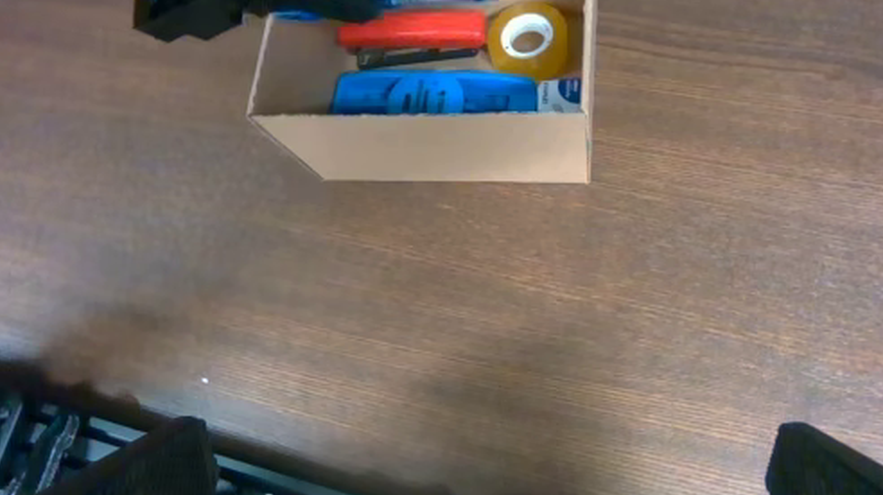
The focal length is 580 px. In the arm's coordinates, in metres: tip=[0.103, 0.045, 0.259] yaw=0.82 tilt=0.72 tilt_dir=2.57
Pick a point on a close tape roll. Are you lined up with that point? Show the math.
Close tape roll: pixel (537, 61)
Where the gripper would land if it went straight down: (566, 411)
Offset right in the picture ≈ -0.011 m
Offset up in the picture ≈ 0.232 m
Picture right, in the arm's axes = (cos(yaw), sin(yaw)) = (cos(0.82), sin(0.82)) = (0.682, 0.731)
Picture up, in the arm's axes = (-sin(yaw), cos(yaw)) = (-0.731, 0.682)
Move = offset right · picture right + offset up · picture up = -0.011 · (0.682, 0.731) + 0.232 · (-0.731, 0.682) = (-0.177, 0.150) m
Target = tip + move = (0.103, 0.045) + (-0.177, 0.150) = (-0.074, 0.195) m
Distance to move = √((-0.177)² + 0.150²) = 0.232 m
Lined up (within 0.02 m)? 0.232 ≥ 0.02, so no
